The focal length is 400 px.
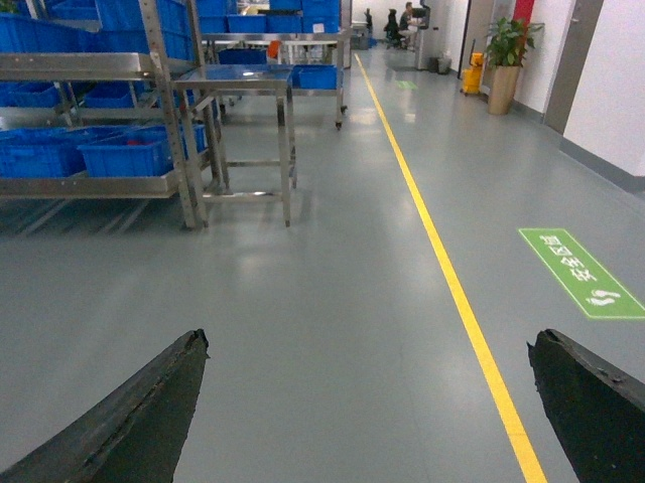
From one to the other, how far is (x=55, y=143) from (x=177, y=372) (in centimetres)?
282.0

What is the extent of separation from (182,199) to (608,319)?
207.3 cm

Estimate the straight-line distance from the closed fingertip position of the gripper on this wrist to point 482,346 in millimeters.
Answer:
1544

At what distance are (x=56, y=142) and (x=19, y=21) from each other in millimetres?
787

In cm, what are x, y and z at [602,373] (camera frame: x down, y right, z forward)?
(2.6, 5.6, 8.3)

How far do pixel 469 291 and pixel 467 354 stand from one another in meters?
0.405

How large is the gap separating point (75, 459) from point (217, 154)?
2.810 metres

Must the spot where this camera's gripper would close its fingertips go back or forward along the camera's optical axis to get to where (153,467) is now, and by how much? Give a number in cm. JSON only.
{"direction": "back", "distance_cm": 2.4}

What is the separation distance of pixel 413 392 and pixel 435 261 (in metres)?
0.840

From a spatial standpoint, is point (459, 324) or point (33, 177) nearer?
point (459, 324)

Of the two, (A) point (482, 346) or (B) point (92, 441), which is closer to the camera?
(B) point (92, 441)

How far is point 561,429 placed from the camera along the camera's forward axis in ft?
0.292

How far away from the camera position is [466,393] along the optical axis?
51.86 inches

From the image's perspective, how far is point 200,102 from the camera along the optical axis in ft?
7.125

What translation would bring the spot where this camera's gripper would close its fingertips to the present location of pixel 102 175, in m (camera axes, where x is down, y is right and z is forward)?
(-0.390, -1.128, 1.885)

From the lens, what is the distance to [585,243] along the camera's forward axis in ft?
7.110

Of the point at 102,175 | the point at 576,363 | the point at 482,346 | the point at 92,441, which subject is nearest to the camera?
the point at 92,441

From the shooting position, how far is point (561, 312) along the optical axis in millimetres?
1667

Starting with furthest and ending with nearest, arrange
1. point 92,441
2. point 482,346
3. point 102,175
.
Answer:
1. point 102,175
2. point 482,346
3. point 92,441

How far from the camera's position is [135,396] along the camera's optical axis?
2.92 inches

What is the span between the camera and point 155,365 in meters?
0.084

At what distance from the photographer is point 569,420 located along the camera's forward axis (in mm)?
86

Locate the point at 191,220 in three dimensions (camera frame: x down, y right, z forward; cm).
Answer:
(-16.3, -76.8, 226.0)

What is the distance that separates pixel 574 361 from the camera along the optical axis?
0.086m

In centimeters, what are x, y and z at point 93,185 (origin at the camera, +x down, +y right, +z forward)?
(-31.7, -116.3, 198.5)

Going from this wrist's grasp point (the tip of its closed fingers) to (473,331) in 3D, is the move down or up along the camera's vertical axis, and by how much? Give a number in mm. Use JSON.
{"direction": "down", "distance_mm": 294}

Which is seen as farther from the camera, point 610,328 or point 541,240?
point 541,240
